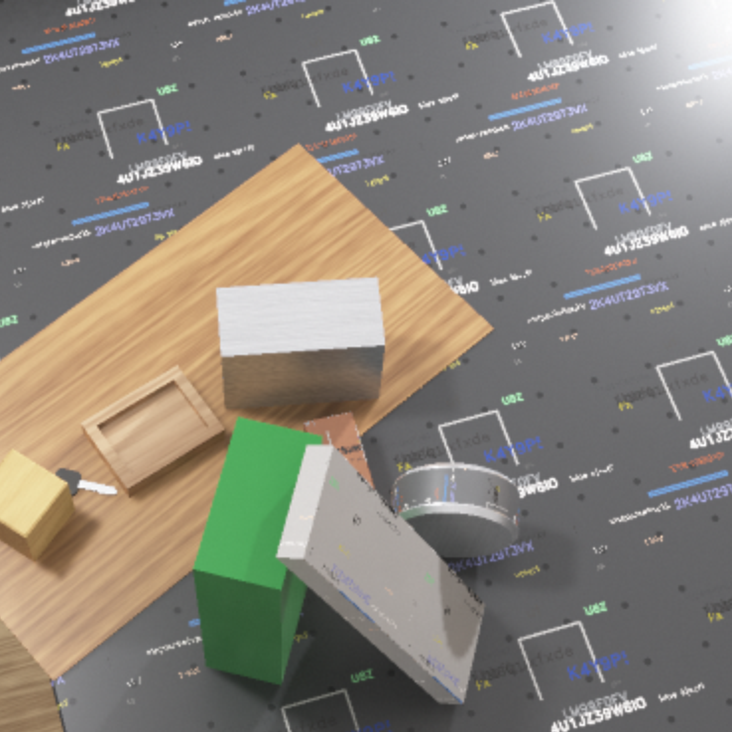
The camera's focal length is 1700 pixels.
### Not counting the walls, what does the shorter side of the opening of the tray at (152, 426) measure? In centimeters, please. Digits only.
4.5

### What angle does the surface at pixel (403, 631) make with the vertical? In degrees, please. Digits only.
30

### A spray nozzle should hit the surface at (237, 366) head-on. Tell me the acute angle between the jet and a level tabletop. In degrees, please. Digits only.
1

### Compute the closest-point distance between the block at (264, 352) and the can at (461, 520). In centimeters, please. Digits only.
8.4

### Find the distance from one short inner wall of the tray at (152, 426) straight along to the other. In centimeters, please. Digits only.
6.4

